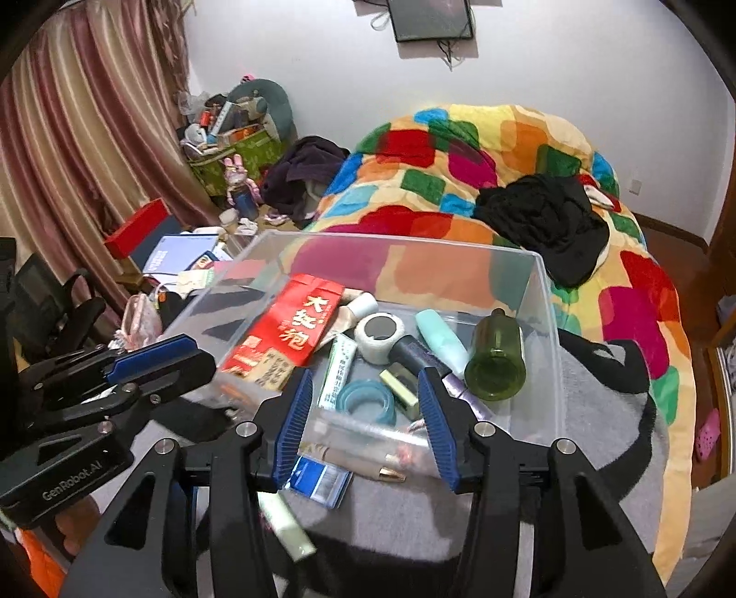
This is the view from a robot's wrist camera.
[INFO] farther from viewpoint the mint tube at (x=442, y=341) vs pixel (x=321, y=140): pixel (x=321, y=140)
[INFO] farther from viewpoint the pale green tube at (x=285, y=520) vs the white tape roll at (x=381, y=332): the white tape roll
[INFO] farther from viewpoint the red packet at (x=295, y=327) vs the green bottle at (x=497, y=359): the red packet
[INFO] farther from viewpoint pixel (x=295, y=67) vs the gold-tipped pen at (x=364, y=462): pixel (x=295, y=67)
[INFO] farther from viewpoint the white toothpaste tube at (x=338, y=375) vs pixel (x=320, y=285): pixel (x=320, y=285)
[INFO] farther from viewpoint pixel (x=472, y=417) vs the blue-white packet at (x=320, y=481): the blue-white packet at (x=320, y=481)
